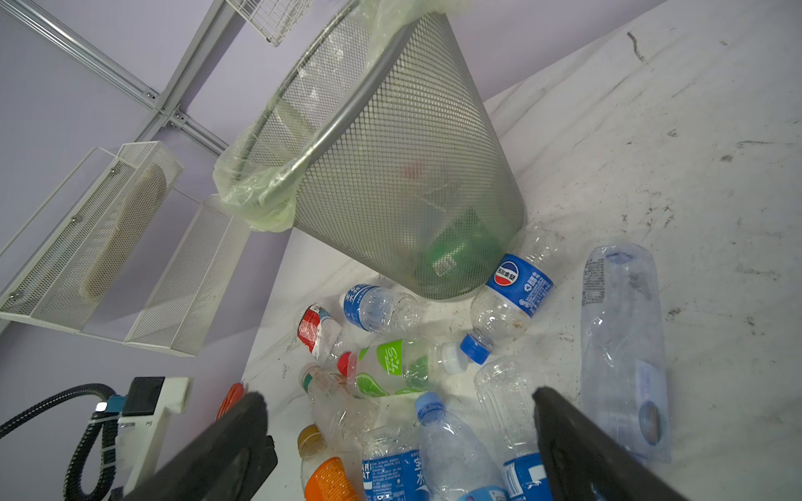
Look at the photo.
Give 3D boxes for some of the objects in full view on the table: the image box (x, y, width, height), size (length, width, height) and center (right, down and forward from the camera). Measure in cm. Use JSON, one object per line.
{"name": "clear plastic bottle", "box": [461, 226, 103, 138], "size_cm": [15.0, 4.6, 5.8], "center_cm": [12.8, 5.2, 31.3]}
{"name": "clear plastic bottle", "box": [338, 339, 132, 58], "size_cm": [17.3, 5.1, 5.9], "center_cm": [0.5, 14.3, 36.3]}

